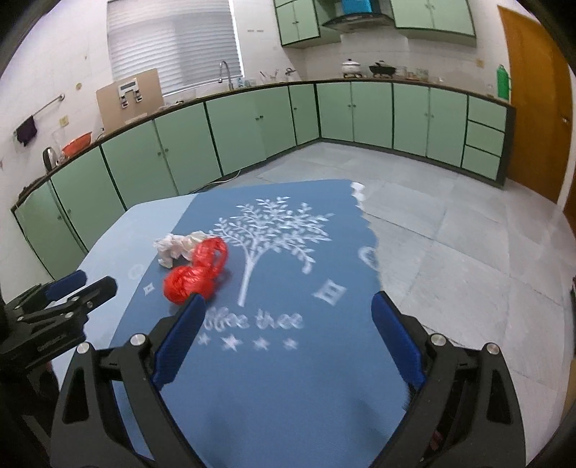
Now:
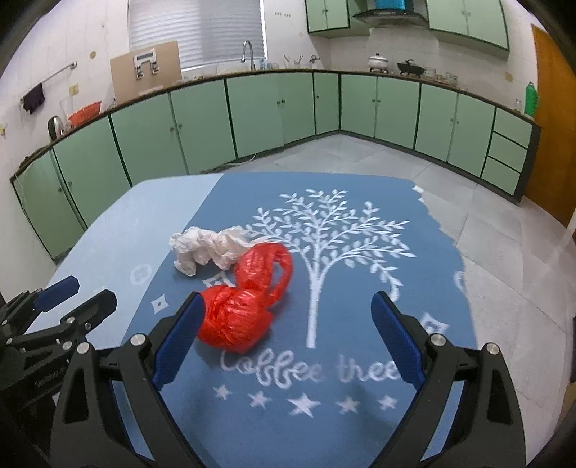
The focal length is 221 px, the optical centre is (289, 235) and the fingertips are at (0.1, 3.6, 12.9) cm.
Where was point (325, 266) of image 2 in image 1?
[259, 253]
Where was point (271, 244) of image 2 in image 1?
[213, 238]
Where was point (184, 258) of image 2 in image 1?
[164, 256]
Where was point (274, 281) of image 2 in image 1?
[215, 261]
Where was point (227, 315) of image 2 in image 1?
[183, 281]
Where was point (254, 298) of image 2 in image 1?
[201, 271]
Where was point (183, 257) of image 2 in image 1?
[164, 255]
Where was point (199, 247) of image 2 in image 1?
[172, 246]
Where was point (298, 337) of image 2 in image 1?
[232, 298]
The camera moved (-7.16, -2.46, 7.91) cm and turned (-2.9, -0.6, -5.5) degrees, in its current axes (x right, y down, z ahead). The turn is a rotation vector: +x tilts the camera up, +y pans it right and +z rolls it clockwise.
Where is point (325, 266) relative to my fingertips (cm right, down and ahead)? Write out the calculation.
Match in image 1: (259, 253)
Lens distortion: small
Corrected for the turn = (259, 253) rotated by (2.9, 0.6, 5.5) degrees = (260, 239)
Shift in x = 260 - 325 = -65 px
Pixels from centre = 260 - 289 = -29 px
Depth = (focal length × move right - pixels from centre × move ahead) / shift = (221 × (-7.16) - (-29) × 7.91) / (-65) = (-1582.36 - (-229.39)) / (-65) = -1352.97 / (-65) = 20.8 cm
Right of the camera = (x - centre x) × depth / focal length = (325 - 289) × 20.8 / 221 = 3.4 cm
Down from the camera = (y - centre y) × depth / focal length = (266 - 235) × 20.8 / 221 = 2.9 cm
From the fingertips = (right, down, depth) - fingertips = (3.4, 2.9, 20.8) - (0.1, 3.6, 12.9) = (3.3, -0.7, 7.9) cm
Between the fingers? no
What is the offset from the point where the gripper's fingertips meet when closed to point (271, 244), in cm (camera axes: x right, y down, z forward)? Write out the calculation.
Match in image 1: (213, 238)
Lens distortion: too large to triangulate
Depth ≈ 17.2 cm
Right of the camera = (x - centre x) × depth / focal length = (271 - 289) × 17.2 / 221 = -1.4 cm
Down from the camera = (y - centre y) × depth / focal length = (244 - 235) × 17.2 / 221 = 0.7 cm
From the fingertips = (right, down, depth) - fingertips = (-1.4, 0.7, 17.2) - (0.1, 3.6, 12.9) = (-1.5, -2.9, 4.3) cm
Between the fingers? no
